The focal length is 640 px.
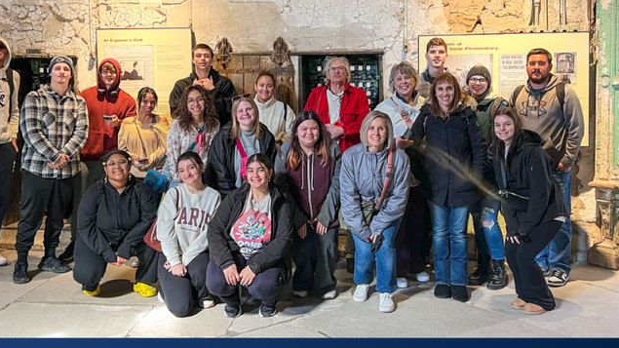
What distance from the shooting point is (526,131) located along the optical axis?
14.8 feet

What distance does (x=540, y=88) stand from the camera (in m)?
5.25

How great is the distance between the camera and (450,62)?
607cm

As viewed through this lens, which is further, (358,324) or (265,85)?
(265,85)

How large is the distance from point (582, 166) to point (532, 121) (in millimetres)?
1143

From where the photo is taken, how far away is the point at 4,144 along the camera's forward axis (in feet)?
18.8

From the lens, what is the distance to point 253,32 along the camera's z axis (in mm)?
6351

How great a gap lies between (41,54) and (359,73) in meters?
3.22

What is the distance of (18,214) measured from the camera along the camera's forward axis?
22.5 ft

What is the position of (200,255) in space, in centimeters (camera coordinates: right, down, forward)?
(-77, 58, 456)

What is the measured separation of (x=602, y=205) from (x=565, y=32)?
5.26 ft

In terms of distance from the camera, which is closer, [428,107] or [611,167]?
[428,107]

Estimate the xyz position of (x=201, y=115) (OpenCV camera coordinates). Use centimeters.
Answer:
(-85, -46, 508)

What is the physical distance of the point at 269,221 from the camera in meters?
4.47

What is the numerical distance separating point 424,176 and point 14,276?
11.4 feet

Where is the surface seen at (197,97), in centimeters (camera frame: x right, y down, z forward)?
(-88, -59, 503)

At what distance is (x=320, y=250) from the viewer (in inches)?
191

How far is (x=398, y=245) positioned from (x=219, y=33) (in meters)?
2.79

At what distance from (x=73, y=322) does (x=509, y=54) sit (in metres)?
4.38

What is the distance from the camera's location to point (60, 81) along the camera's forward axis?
5471 mm

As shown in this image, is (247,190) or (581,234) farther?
(581,234)
